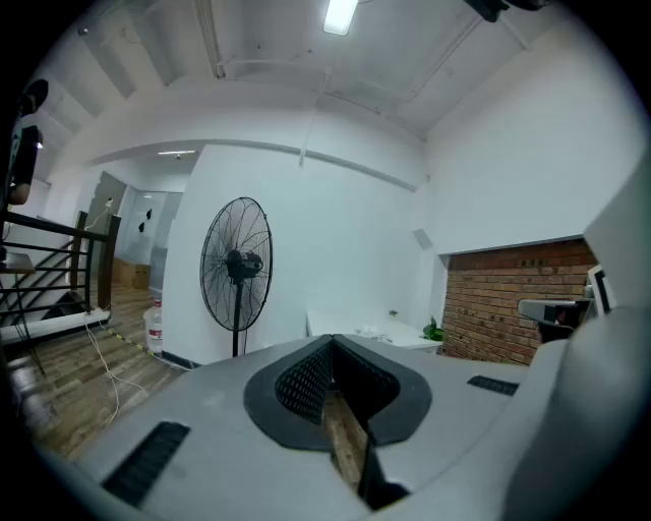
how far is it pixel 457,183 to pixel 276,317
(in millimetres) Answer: approx. 1968 millimetres
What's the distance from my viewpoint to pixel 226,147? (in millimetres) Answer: approx. 1065 millimetres
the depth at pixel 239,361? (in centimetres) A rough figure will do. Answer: approx. 7 centimetres
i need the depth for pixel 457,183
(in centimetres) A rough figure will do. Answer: approx. 109 centimetres
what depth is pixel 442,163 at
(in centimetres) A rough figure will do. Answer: approx. 125 centimetres
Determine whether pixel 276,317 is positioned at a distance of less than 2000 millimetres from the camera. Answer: yes
